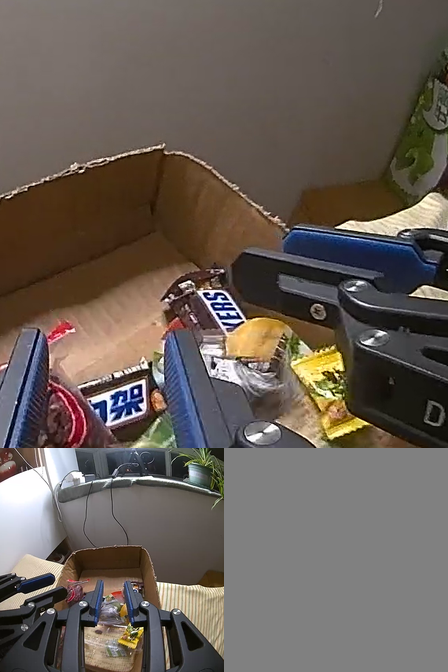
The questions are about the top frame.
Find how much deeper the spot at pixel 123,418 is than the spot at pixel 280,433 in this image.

I'd say 11.1 cm.

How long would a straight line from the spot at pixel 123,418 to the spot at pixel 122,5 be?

The distance is about 42.0 cm.

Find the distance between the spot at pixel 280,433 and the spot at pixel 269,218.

Best guess: 17.6 cm.

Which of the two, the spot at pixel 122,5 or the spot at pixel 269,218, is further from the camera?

I'd go with the spot at pixel 122,5.

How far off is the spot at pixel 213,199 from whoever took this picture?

It's about 27.4 cm away.

